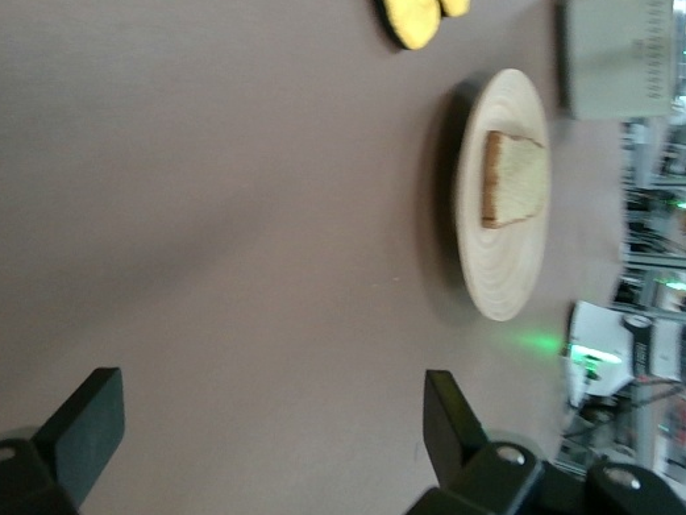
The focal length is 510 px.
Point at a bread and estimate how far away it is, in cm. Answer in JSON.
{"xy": [516, 175], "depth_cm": 61.7}
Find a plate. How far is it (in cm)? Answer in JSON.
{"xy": [502, 257], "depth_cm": 63.8}
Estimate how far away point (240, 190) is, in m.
0.33
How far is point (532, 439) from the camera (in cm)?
88.4
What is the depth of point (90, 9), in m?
0.25
